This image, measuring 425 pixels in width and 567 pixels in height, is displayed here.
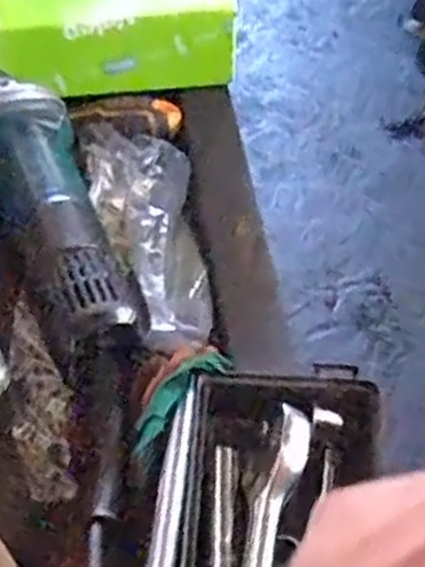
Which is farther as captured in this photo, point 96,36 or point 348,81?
point 348,81

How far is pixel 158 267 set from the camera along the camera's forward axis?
0.49m

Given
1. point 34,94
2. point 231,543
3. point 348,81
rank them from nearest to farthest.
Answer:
point 231,543, point 34,94, point 348,81

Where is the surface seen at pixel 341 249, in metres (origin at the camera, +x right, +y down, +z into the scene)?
(0.259, -0.068, 1.694)

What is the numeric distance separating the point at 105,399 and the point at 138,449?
0.184ft

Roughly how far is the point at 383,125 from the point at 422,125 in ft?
0.29

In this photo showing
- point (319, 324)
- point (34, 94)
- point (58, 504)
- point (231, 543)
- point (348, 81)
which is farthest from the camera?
point (348, 81)

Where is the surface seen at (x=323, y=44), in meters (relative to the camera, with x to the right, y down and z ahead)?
(0.285, -0.615, 2.197)

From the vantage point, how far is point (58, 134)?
53.5cm

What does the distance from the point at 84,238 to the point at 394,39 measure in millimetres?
1837

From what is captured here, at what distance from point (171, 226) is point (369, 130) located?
1.47 m

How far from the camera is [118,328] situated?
0.45 metres

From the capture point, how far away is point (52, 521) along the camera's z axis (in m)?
0.42

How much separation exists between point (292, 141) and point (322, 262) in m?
0.38

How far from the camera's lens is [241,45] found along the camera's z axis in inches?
83.96

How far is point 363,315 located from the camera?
1570 mm

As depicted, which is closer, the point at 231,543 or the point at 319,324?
the point at 231,543

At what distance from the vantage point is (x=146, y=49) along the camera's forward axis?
0.60 meters

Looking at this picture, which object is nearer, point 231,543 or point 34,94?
point 231,543

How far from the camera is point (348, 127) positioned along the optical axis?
1.90 metres

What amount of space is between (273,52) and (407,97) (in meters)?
0.39

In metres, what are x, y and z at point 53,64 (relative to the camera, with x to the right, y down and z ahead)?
(-0.114, -0.156, 0.603)

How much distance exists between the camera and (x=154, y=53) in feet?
1.98
